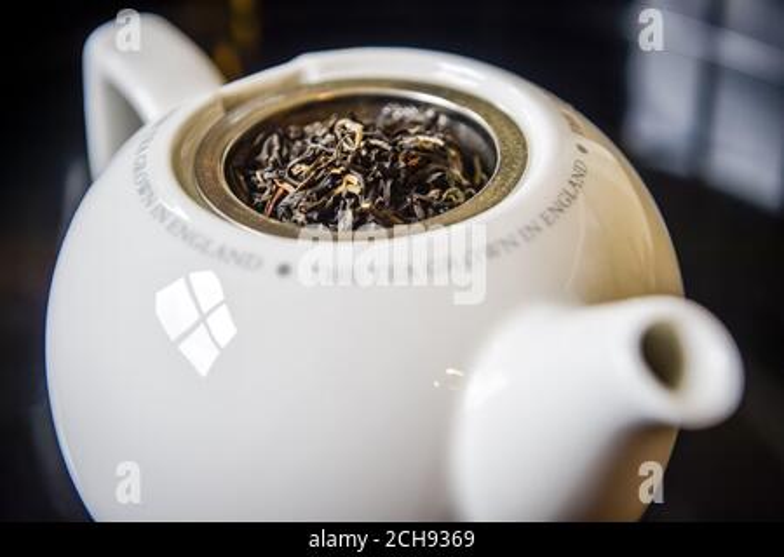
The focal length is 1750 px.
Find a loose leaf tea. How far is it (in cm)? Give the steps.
Location: (359, 169)
Edges: (229, 176), (481, 162)
Span in pixels = sqrt((481 - 229)^2 + (176 - 162)^2) = 252 px
Real span ≈ 5.6 cm
Depth = focal length * real span / span in pixels = 1750 * 5.6 / 252 = 38.9 cm
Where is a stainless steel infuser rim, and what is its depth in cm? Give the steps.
Location: (345, 91)
Edges: (196, 154), (523, 136)
Span in pixels = sqrt((523 - 196)^2 + (154 - 136)^2) = 327 px
Real span ≈ 7.4 cm
Depth = focal length * real span / span in pixels = 1750 * 7.4 / 327 = 39.6 cm
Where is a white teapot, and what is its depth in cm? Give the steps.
Location: (366, 355)
Edges: (58, 272), (737, 366)
Span in pixels = sqrt((737 - 58)^2 + (366 - 272)^2) = 685 px
Real span ≈ 13.9 cm
Depth = focal length * real span / span in pixels = 1750 * 13.9 / 685 = 35.5 cm
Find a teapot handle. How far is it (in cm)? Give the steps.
Location: (136, 79)
Edges: (87, 154), (178, 30)
Span in pixels = sqrt((178 - 87)^2 + (154 - 30)^2) = 154 px
Real span ≈ 4.0 cm
Depth = focal length * real span / span in pixels = 1750 * 4.0 / 154 = 45.5 cm
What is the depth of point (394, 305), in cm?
34.7
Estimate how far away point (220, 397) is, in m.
0.351
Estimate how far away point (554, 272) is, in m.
0.358
